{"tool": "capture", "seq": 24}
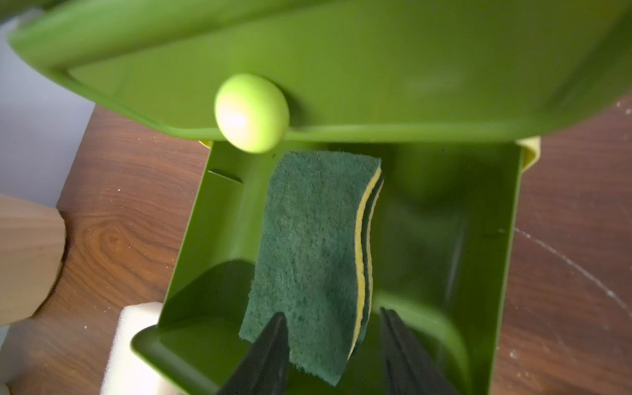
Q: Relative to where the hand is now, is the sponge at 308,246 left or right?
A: left
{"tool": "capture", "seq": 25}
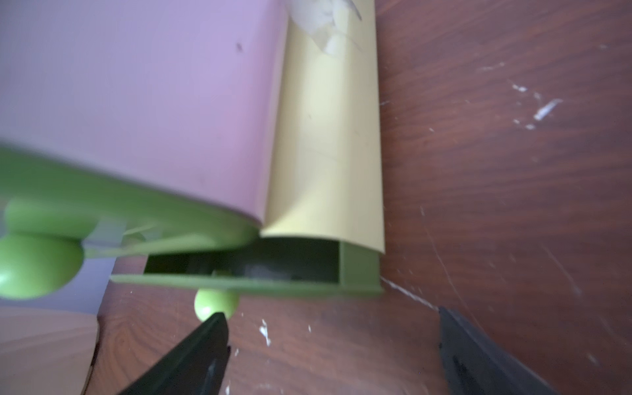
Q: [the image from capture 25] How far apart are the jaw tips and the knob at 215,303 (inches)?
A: 3 inches
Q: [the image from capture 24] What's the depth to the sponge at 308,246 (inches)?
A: 5 inches
